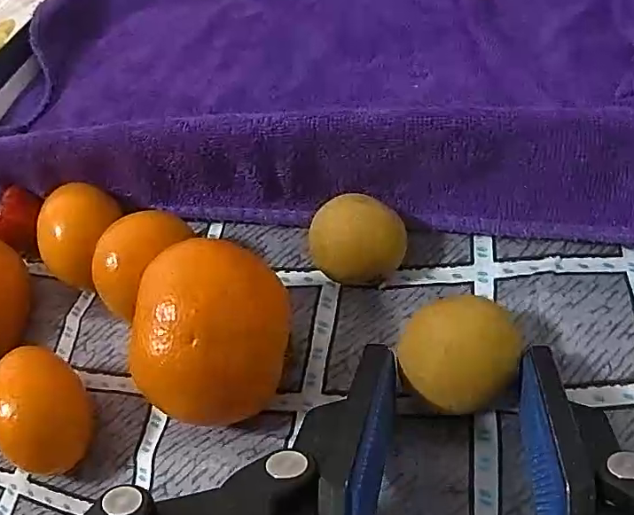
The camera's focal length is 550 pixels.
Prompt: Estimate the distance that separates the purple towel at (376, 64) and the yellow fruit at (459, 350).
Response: ~0.137m.

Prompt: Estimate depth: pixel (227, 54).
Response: ~0.237m.

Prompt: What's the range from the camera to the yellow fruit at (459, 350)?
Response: ~0.105m.

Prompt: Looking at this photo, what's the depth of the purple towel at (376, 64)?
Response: ~0.204m.

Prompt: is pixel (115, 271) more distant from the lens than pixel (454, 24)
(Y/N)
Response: N.

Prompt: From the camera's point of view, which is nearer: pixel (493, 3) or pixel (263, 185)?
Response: Pixel (263, 185).

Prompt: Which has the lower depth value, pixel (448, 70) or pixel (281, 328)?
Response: Pixel (281, 328).

